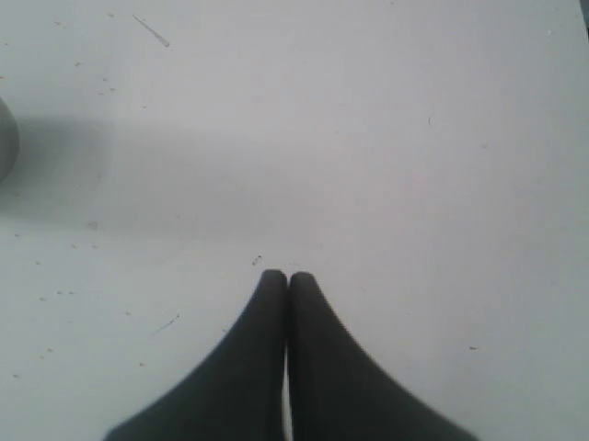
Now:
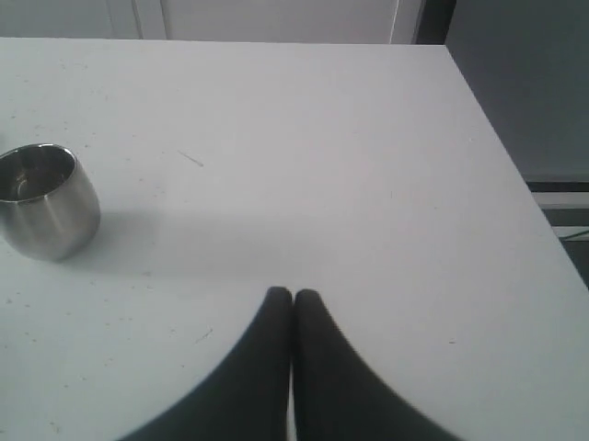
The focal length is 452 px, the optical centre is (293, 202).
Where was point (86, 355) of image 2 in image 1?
[15, 343]
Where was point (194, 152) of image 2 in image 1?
[154, 20]
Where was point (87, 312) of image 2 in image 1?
[13, 280]
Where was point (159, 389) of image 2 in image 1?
[111, 396]
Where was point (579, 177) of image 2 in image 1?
out of view
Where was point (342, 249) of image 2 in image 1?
[355, 202]
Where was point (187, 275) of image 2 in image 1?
[145, 230]
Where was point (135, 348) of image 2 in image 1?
[79, 337]
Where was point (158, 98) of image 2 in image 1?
out of view
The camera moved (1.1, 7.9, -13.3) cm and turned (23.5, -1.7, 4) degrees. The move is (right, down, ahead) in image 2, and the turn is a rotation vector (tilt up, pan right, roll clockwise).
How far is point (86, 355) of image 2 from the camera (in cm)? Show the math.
Match in image 1: (15, 343)
Lens distortion: small
With the camera's turn undone = (15, 343) rotated by (-23.5, 1.7, -4) degrees = (-18, 613)
Shift in y = 613 - 355 = 258 px
Pixels from centre = 613 - 202 = 411 px
Depth = (focal length · move down - pixels from centre · move ahead) / shift = (452 · 7.9 - 411 · (-13.3)) / 258 = (3570.8 - (-5466.3)) / 258 = 9037.1 / 258 = 35.0 cm
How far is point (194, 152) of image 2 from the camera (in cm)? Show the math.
Match in image 1: (154, 20)
Lens distortion: small
With the camera's turn undone = (154, 20) rotated by (-23.5, 1.7, -4) degrees = (172, 224)
Shift in y = 224 - 152 = 72 px
Pixels from centre = 224 - 202 = 22 px
Depth = (focal length · move down - pixels from centre · move ahead) / shift = (452 · 7.9 - 22 · (-13.3)) / 72 = (3570.8 - (-292.6)) / 72 = 3863.4 / 72 = 53.7 cm
